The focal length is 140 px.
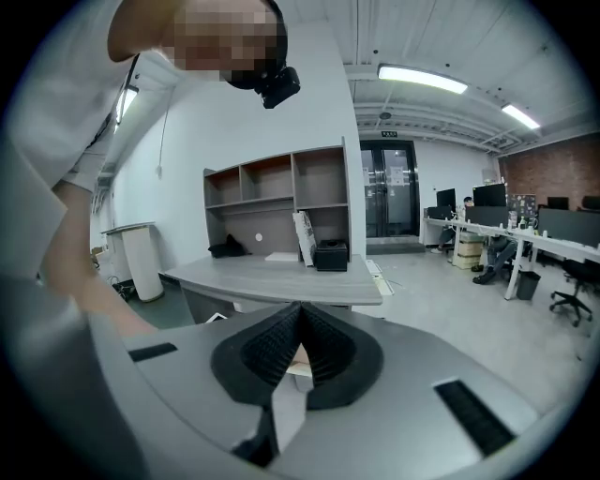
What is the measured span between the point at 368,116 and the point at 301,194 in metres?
2.947

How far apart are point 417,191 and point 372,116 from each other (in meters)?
2.024

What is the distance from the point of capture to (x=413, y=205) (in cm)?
291.1

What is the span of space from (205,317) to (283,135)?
1247 mm

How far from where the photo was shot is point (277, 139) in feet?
2.517

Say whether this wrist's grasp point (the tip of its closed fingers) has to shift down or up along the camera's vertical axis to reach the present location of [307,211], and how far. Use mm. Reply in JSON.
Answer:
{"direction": "up", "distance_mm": 187}

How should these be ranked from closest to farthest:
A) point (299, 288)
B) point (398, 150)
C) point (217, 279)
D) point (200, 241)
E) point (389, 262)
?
point (299, 288)
point (217, 279)
point (200, 241)
point (389, 262)
point (398, 150)

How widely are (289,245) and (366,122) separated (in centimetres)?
335.9

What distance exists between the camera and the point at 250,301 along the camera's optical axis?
459 mm

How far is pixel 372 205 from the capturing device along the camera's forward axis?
3.182m

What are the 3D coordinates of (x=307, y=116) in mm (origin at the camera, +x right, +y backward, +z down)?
(37, -700, -710)

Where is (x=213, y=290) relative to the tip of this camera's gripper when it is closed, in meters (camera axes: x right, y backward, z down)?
(-0.342, -0.380, 0.163)

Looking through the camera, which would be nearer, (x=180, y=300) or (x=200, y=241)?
(x=200, y=241)

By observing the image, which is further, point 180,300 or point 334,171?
point 180,300

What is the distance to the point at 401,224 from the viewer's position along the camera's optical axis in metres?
3.069

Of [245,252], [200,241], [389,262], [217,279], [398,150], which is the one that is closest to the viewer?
[217,279]

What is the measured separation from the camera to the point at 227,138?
0.845 metres

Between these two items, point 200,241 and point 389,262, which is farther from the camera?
point 389,262

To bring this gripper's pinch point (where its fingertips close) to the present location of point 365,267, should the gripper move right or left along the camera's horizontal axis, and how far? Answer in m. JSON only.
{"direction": "right", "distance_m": 0.276}

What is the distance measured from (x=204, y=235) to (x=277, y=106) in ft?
3.603

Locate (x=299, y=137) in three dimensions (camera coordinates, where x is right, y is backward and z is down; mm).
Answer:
(-13, -735, -577)

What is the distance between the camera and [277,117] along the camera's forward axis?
0.740 metres

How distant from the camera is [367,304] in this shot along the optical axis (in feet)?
1.100

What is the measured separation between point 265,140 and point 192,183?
0.742m

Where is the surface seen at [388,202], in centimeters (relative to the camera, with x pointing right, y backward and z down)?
(209.9, -306.9, -81.1)

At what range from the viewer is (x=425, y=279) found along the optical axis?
61.50 inches

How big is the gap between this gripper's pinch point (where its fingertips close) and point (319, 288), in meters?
0.361
